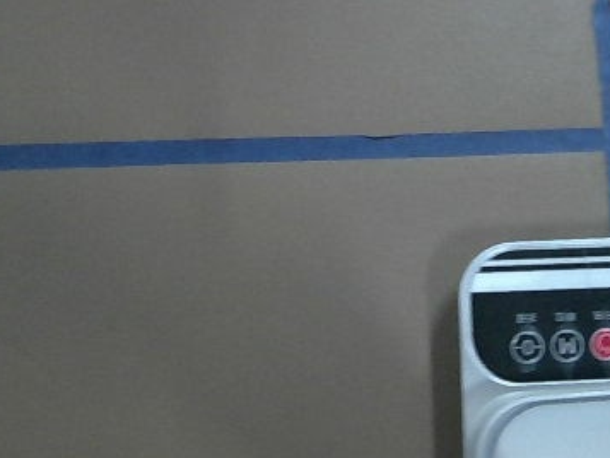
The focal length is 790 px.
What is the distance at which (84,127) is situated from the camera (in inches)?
12.49

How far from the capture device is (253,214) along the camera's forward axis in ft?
1.012

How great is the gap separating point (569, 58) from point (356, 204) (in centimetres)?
10.5

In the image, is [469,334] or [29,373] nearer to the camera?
[469,334]

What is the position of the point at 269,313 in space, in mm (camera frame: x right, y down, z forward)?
(-13, 32, 302)

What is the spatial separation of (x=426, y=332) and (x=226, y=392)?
0.256ft

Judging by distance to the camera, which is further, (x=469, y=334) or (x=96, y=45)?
(x=96, y=45)

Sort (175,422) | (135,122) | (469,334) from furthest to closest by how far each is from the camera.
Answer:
(135,122)
(175,422)
(469,334)

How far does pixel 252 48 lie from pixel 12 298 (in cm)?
13.1

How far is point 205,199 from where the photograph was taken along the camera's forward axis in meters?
0.310

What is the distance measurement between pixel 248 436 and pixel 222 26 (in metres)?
0.159

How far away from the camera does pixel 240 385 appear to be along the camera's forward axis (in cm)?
29.8

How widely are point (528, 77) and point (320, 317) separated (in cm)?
12.7

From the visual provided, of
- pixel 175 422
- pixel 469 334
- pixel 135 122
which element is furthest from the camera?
pixel 135 122

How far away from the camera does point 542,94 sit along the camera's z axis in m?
0.313

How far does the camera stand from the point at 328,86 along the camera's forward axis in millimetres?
317

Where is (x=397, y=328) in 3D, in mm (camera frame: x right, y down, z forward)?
(35, 38, 299)

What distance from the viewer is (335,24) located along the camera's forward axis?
0.321m

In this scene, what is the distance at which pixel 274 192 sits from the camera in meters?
0.310

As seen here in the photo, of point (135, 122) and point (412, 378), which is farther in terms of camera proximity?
point (135, 122)

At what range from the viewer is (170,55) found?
12.64 inches

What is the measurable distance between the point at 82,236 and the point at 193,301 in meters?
0.048

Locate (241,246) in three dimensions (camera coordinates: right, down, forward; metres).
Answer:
(-0.024, 0.007, 0.307)
